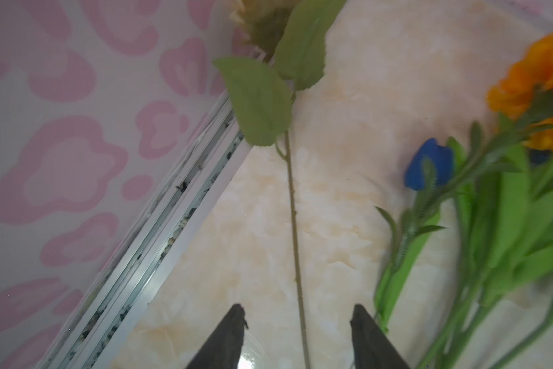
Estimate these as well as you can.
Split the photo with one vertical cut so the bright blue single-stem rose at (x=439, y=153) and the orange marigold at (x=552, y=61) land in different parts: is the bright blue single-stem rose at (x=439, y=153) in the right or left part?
left

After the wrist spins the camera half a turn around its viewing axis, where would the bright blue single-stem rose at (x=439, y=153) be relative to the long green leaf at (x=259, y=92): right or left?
left

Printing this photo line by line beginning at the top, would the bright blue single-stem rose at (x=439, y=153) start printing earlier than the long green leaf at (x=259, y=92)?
no

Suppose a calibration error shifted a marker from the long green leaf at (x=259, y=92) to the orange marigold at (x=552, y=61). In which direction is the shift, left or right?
right

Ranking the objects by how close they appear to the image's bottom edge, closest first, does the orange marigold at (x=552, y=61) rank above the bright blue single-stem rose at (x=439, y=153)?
no

